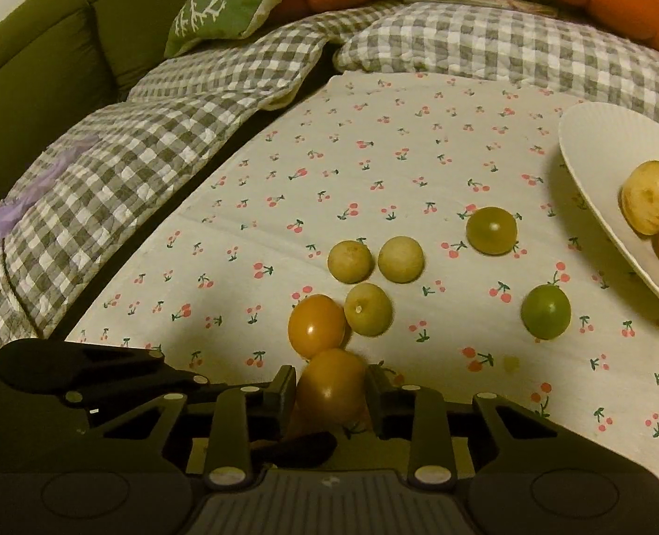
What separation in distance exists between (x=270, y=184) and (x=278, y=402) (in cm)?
23.3

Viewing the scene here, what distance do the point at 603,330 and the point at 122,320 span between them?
33.3 centimetres

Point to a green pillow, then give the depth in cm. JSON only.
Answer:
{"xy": [225, 9], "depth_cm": 39.9}

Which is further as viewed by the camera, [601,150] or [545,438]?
[601,150]

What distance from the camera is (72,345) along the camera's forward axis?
125 mm

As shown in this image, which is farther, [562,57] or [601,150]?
[562,57]

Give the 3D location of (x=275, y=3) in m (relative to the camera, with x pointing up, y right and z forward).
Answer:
(0.405, -0.082, 0.415)

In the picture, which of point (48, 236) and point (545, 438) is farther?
point (48, 236)

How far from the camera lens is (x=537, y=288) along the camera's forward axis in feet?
0.510

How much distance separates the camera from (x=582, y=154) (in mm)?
175

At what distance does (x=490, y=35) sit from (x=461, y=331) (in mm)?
349

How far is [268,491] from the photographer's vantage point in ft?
0.162

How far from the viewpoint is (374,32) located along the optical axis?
1.201ft

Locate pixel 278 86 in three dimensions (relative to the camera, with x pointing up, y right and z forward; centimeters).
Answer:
(21.7, -6.0, 37.4)

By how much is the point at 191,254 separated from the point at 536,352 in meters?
0.253

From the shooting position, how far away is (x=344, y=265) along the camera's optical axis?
0.200m

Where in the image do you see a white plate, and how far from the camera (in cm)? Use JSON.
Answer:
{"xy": [598, 161], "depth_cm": 18.1}

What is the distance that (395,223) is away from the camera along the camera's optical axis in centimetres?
23.2

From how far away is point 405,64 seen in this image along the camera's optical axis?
0.372 metres

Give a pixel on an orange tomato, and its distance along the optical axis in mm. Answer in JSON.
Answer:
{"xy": [317, 326], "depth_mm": 171}
